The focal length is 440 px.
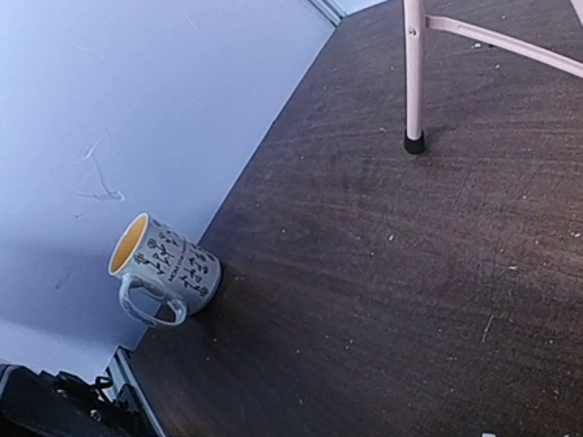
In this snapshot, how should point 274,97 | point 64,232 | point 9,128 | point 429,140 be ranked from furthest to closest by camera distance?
point 274,97, point 64,232, point 9,128, point 429,140

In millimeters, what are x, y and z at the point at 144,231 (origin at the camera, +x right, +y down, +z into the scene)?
(-167, 14, 485)

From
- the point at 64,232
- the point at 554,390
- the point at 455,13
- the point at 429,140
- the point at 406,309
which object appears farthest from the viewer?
the point at 64,232

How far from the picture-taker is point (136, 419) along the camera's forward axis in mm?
479

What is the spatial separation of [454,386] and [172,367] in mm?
372

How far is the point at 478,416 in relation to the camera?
0.228m

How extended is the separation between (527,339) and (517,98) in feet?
0.700

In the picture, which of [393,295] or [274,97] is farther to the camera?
[274,97]

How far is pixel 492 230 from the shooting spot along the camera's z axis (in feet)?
0.970

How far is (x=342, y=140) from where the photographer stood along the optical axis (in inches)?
20.33

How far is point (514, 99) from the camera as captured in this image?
1.125 ft

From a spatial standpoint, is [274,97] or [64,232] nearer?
[64,232]

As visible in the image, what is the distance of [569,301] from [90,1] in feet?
2.344

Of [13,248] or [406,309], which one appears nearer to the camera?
[406,309]

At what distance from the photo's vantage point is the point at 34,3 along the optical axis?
54.2 centimetres

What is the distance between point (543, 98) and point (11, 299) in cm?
72.1

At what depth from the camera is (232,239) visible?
1.918 ft

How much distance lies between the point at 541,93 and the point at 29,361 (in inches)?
29.83

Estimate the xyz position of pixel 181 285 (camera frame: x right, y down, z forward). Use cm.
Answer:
(-12.9, 7.8, 50.7)

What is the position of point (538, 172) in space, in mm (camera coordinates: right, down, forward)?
(180, -34, 289)

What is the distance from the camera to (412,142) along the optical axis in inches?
15.26

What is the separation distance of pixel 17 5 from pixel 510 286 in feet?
2.348

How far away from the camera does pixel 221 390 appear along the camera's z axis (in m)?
0.420
